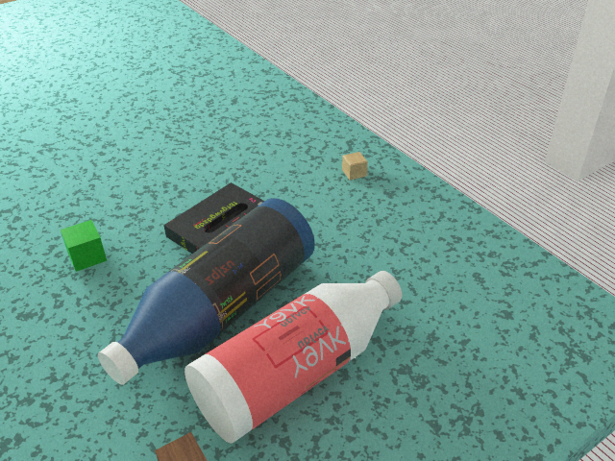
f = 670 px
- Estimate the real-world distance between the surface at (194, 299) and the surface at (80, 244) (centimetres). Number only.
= 15.8
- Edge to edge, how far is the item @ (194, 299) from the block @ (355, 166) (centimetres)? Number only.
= 13.3
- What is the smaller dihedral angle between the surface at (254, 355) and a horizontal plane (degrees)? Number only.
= 12
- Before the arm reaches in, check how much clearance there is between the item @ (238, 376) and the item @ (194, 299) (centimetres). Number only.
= 2.0
